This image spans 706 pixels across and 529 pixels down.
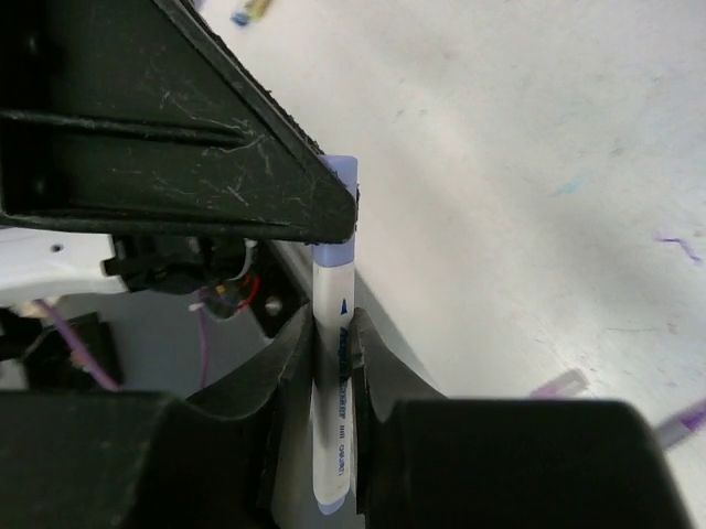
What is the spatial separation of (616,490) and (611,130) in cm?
29.6

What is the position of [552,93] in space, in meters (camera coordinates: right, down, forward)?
(0.133, -0.119, 0.287)

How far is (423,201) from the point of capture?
34.7 cm

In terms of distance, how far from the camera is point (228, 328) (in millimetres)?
499

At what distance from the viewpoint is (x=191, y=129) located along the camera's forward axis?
100 millimetres

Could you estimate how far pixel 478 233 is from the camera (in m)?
0.32

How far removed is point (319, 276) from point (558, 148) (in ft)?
0.77

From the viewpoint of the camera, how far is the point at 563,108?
283 mm

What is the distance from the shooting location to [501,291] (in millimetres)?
313

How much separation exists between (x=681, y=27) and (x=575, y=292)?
0.539ft

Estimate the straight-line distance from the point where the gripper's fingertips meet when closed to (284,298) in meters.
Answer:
0.29

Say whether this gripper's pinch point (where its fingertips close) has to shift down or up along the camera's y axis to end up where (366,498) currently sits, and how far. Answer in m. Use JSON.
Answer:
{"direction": "down", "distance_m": 0.021}

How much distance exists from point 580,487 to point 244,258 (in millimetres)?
432

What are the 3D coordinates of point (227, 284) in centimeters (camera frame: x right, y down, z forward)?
(-13.8, 1.5, 47.5)

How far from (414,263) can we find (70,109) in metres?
0.28

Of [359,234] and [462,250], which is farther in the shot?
[359,234]

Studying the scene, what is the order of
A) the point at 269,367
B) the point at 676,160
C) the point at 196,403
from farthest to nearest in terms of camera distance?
the point at 676,160
the point at 269,367
the point at 196,403

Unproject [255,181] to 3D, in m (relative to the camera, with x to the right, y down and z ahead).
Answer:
(-0.024, -0.022, 0.105)

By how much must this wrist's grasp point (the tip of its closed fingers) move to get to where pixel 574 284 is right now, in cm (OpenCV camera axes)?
(15.2, -0.7, 13.5)

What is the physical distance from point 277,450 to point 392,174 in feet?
1.04

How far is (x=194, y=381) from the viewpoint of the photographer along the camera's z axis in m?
0.54

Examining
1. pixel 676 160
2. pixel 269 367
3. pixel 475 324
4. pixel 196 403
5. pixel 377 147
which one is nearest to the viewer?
pixel 196 403

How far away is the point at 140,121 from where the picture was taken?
98 millimetres

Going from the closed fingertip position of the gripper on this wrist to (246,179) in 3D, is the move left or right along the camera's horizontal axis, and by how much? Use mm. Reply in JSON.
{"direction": "left", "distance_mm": 20}

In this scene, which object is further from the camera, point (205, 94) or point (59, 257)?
point (59, 257)

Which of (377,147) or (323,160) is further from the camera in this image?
(377,147)

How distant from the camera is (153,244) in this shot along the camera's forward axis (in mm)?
353
